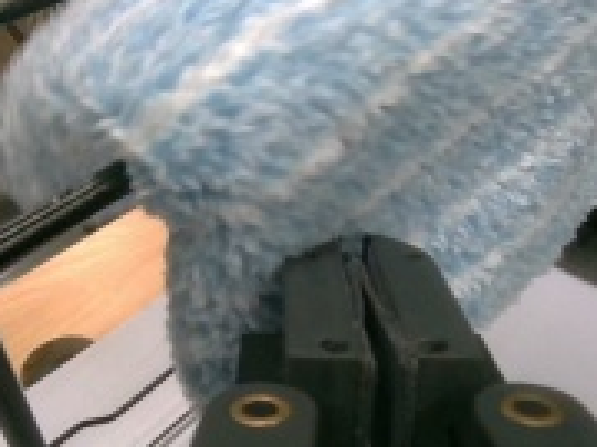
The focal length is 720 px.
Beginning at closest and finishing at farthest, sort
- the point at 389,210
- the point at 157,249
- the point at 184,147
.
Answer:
the point at 184,147
the point at 389,210
the point at 157,249

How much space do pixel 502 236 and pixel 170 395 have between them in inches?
11.19

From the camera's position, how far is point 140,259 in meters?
0.492

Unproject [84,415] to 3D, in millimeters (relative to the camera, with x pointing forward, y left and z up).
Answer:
(370, 112, -101)

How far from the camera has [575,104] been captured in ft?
0.484

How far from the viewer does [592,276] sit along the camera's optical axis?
1412 millimetres

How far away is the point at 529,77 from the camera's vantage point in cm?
13.6

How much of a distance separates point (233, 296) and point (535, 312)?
375mm

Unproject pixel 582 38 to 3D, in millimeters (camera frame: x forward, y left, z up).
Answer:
(144, -56, 36)

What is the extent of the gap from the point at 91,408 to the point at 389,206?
305mm

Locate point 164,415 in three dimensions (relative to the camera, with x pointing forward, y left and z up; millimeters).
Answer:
(372, 71, -101)

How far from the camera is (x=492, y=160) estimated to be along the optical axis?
13.1cm

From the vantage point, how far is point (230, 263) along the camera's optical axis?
99 mm

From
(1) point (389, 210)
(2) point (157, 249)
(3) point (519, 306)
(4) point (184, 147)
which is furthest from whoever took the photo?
(2) point (157, 249)

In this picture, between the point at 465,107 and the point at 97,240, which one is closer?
the point at 465,107

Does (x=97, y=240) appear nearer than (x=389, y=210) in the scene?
No

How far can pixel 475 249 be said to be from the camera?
5.13 inches

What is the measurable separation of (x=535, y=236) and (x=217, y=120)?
7.5 centimetres

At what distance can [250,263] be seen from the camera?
99mm

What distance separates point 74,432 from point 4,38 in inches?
54.08

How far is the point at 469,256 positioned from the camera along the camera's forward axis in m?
0.129

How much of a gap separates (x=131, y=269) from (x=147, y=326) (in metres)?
0.072
